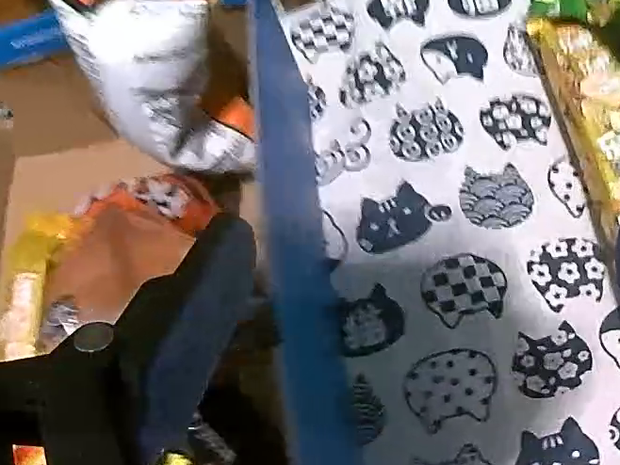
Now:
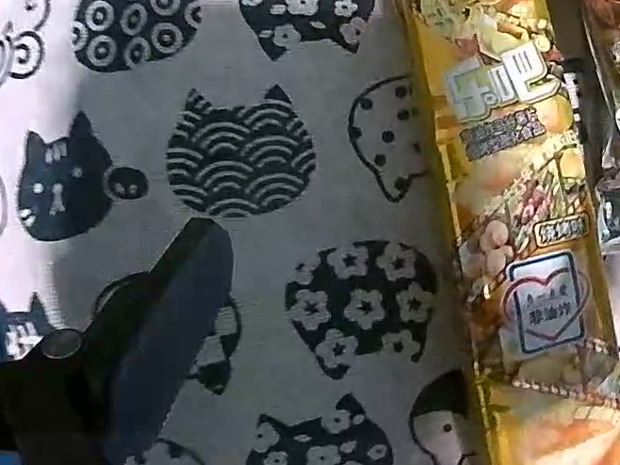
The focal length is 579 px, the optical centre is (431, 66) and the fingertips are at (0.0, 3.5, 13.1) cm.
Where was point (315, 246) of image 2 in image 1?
[539, 241]
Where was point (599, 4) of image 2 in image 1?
out of view
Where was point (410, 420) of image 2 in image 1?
[599, 336]
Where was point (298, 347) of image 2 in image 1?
[536, 295]
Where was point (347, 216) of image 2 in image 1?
[553, 226]
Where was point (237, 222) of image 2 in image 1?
[499, 231]
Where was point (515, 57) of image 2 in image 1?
out of view
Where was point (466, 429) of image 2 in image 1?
out of view
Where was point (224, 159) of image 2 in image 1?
[488, 199]
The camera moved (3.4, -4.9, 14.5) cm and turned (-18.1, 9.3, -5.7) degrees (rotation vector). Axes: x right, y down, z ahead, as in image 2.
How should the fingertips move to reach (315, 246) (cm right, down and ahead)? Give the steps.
In image 1: (539, 241)
Lens distortion: small
With the camera's turn undone = (539, 241) rotated by (18.1, -9.3, 5.7) degrees = (433, 56)
Parallax in y = 56 - 246 = -190 px
Pixels from centre = 56 - 66 = -10 px
Depth = (focal length * move down - pixels from centre * move ahead) / parallax = (579 * (-4.9) - (-10) * 14.5) / (-190) = (-2837.1 - (-145)) / (-190) = -2692.1 / (-190) = 14.2 cm
Right of the camera ≈ -3.0 cm
Down from the camera ≈ 4.6 cm
From the fingertips = (right, down, depth) - fingertips = (-3.0, 4.6, 14.2) - (0.0, 3.5, 13.1) = (-3.0, 1.1, 1.1) cm
Would closing now pinch that exact spot? maybe
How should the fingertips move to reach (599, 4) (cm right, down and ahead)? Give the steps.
In image 1: out of view, so can't triangulate
Depth by eye ≈ 14.3 cm
Right of the camera ≈ 4.3 cm
Down from the camera ≈ -1.6 cm
From the fingertips = (right, down, depth) - fingertips = (4.3, -1.6, 14.3) - (0.0, 3.5, 13.1) = (4.3, -5.1, 1.2) cm
Would closing now pinch that exact spot? no
